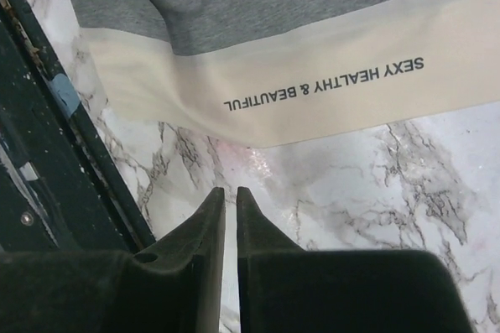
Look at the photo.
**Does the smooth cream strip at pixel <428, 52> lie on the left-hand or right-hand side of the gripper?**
right

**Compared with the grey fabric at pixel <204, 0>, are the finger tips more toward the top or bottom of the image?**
bottom

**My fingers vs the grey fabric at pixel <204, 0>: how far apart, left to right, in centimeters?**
2 centimeters left

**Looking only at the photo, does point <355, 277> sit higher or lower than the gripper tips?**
lower

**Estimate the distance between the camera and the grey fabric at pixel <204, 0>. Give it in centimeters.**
~22 centimeters

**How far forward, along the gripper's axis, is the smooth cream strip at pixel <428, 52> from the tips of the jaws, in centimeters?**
~9 centimeters

